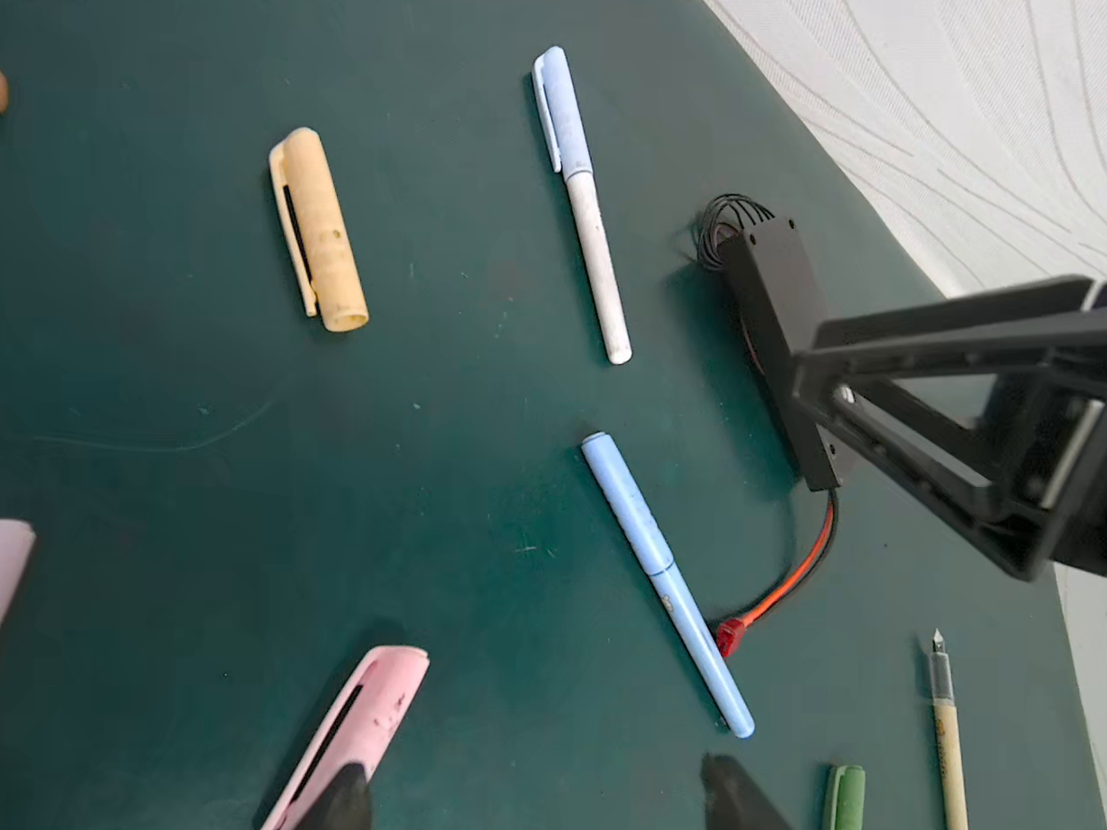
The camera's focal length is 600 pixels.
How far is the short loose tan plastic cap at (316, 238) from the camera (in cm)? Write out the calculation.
True size ≈ 5.7 cm
Opposite edges: (288, 136), (342, 331)
Apparent size = √((342 − 288)² + (331 − 136)²) = 202 px
Distance = focal length × true size ÷ apparent size = 600 × 5.7 ÷ 202 = 16.9 cm
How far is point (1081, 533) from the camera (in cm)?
15.1
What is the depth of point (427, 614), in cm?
18.3
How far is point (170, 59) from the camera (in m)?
0.173
